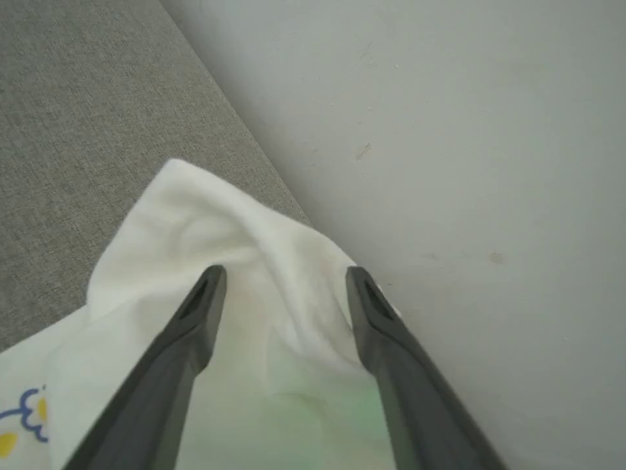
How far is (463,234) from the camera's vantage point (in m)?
0.244

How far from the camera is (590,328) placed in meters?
0.218

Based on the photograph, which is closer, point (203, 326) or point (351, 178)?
point (203, 326)

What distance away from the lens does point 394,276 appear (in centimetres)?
31.0

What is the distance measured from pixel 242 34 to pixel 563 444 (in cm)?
44.7

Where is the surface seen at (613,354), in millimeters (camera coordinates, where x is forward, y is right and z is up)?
(216, 194, -77)

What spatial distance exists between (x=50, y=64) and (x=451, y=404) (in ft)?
0.789

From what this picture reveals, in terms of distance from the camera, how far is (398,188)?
0.260 meters

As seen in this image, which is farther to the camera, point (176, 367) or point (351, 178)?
point (351, 178)

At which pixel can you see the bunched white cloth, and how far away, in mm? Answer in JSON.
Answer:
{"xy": [184, 229], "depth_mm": 114}

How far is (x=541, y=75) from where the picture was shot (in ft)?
0.561

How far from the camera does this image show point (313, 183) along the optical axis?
319 mm

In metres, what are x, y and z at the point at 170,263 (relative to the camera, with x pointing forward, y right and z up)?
(0.118, -0.054, -0.011)

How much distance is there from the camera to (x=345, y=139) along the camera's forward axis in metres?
0.269

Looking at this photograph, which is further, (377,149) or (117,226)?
(377,149)

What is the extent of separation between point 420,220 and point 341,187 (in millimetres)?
76

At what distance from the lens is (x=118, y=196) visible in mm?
163

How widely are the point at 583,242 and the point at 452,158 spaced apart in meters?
0.089
